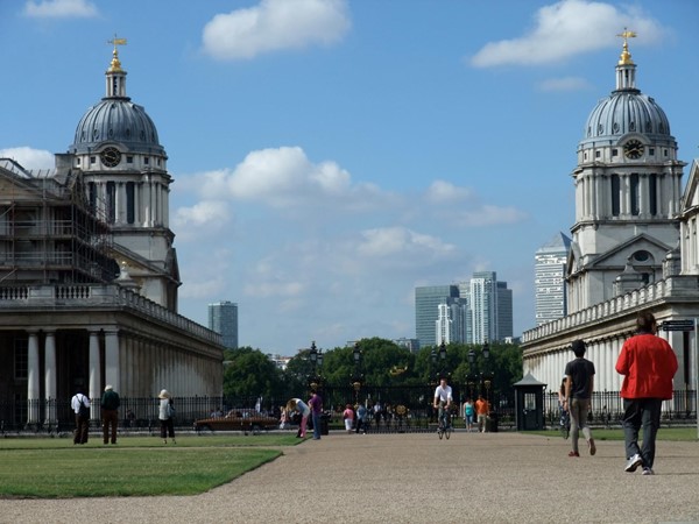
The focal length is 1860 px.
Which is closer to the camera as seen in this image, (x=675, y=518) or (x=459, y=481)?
(x=675, y=518)

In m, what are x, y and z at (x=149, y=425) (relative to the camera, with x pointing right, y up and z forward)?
(-8.20, -6.71, 76.12)

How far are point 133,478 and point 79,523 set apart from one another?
8.70 metres

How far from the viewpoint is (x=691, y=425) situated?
71.7 m

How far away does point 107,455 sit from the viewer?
4181cm

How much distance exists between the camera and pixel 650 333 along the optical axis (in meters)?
27.0

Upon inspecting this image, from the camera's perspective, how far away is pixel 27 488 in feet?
86.3

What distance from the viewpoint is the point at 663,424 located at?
238ft

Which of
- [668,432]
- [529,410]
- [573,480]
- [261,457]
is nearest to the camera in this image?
[573,480]

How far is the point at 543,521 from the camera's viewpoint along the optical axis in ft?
63.6

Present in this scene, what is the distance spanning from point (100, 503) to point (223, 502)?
1.60m

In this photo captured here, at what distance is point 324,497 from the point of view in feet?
77.8

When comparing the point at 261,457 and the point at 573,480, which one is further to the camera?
the point at 261,457

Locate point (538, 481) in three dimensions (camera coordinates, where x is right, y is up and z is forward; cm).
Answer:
(262, -303, 2564)

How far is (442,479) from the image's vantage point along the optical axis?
89.3 feet

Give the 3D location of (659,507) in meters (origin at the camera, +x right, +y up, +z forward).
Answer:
(3.46, -2.73, 20.67)

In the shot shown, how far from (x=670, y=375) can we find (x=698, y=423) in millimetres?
21896

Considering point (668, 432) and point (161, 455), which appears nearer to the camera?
point (161, 455)

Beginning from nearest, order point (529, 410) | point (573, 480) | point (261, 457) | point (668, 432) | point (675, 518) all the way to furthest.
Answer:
point (675, 518) → point (573, 480) → point (261, 457) → point (668, 432) → point (529, 410)

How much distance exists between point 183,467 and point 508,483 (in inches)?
365

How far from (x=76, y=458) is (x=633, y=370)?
57.3ft

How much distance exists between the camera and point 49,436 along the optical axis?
70312 millimetres

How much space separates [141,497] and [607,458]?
448 inches
